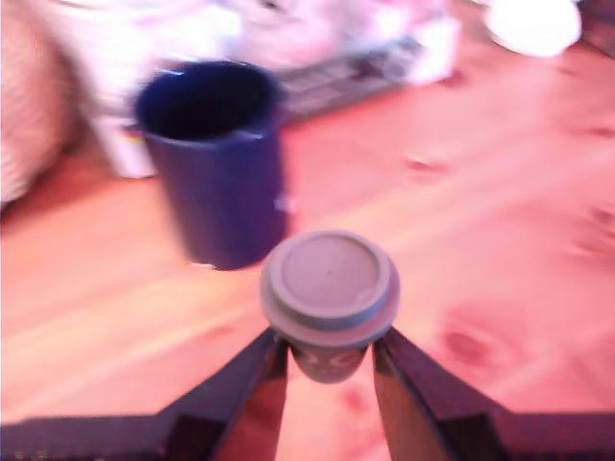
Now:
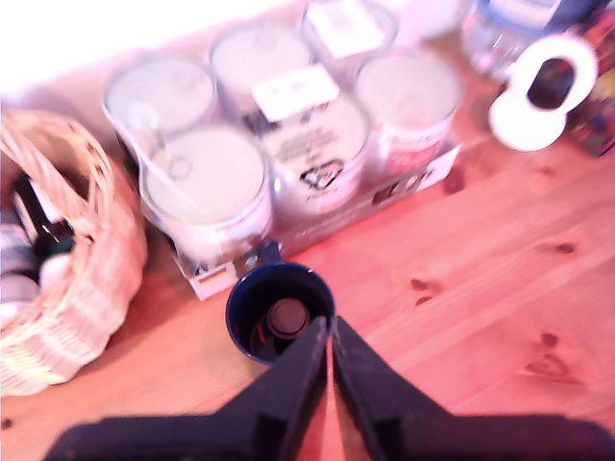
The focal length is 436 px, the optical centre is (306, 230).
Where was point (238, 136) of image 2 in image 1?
out of view
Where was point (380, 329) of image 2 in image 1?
[367, 211]
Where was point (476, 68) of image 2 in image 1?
[471, 0]
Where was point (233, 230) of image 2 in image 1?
[160, 33]
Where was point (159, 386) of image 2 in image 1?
[53, 269]
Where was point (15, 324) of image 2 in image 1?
out of view
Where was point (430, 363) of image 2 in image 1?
[439, 243]
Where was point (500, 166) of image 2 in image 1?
[508, 67]
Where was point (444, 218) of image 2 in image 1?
[446, 109]
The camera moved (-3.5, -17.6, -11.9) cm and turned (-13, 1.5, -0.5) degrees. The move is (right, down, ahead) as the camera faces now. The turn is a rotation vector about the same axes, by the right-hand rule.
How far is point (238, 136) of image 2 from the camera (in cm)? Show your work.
Same point in image 1: out of view, so can't triangulate
Estimated depth ≈ 36.4 cm
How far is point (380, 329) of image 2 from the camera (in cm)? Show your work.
Same point in image 1: (367, 211)
Lens distortion: small
Corrected for the turn = (367, 211) rotated by (13, -1.5, 0.5) degrees = (358, 110)
Parallax in y = 110 - 329 = -219 px
Pixels from centre = 110 - 230 = -120 px
Depth = (focal length * move down - pixels from centre * move ahead) / parallax = (436 * (-17.6) - (-120) * (-11.9)) / (-219) = (-7673.6 - 1428) / (-219) = -9101.6 / (-219) = 41.6 cm
